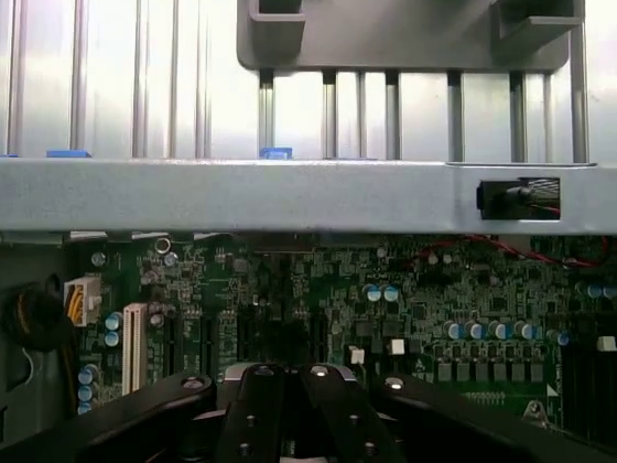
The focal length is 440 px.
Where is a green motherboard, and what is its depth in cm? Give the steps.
Position in the image: (464, 314)
Edge pixels: (100, 314), (568, 333)
Apparent size = sqrt((568 - 100)^2 + (333 - 314)^2) = 468 px
Real size ≈ 26.6 cm
Depth = focal length * real size / apparent size = 440 * 26.6 / 468 = 25.0 cm
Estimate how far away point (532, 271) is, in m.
0.248
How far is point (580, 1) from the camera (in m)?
0.233
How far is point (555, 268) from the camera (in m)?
0.248
